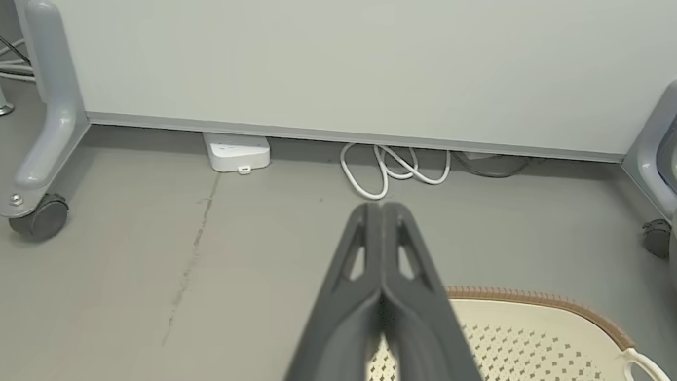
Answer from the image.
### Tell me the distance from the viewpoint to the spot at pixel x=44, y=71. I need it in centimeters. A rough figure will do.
I'd say 67 centimeters.

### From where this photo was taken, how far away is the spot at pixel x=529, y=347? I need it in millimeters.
493 millimeters or so.

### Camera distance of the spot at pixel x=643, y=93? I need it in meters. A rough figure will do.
Depth: 0.73 meters.

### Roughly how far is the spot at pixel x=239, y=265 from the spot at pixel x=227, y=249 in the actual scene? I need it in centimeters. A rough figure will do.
3 centimeters

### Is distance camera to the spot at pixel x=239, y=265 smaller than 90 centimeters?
Yes

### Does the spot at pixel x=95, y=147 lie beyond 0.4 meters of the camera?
Yes

